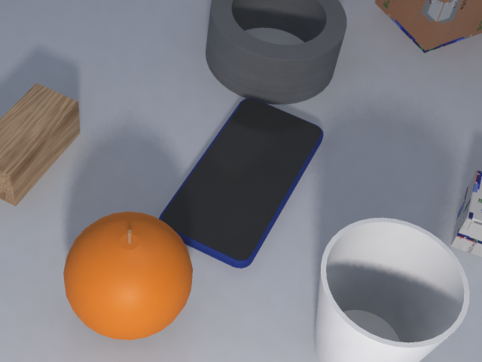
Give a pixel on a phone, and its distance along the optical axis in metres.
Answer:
(242, 182), 0.570 metres

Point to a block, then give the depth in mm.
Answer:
(34, 139), 541 mm

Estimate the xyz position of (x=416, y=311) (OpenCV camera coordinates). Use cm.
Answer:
(10.8, 8.0, 49.1)

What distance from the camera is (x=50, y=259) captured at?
0.522m

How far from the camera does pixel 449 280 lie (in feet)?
1.505

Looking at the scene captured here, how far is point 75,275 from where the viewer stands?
453mm

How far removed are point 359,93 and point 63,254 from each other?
0.911 feet

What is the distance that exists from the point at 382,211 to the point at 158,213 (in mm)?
162

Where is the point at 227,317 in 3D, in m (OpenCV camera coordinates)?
(-0.009, 0.087, 0.510)

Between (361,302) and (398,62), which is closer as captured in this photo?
(361,302)

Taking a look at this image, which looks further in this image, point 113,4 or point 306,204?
point 113,4

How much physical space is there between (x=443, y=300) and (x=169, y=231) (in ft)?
0.540

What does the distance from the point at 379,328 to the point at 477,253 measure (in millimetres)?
101

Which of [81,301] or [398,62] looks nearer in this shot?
[81,301]

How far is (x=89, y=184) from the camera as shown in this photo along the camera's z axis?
564 mm

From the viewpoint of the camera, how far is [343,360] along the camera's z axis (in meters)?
0.457

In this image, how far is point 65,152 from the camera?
579 mm

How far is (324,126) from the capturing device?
62.7 centimetres

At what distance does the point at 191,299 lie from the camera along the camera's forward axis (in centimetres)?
51.5
